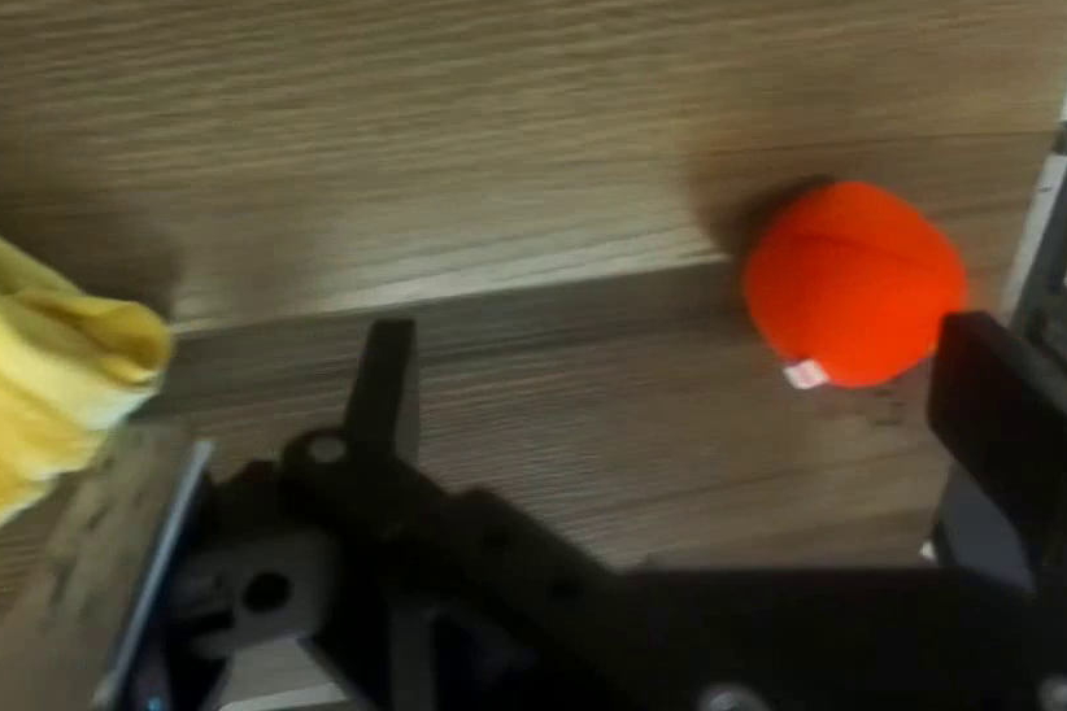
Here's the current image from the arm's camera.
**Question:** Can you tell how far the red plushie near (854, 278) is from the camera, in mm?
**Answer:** I'd estimate 234mm.

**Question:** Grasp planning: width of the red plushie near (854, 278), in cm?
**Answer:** 5.1cm or so.

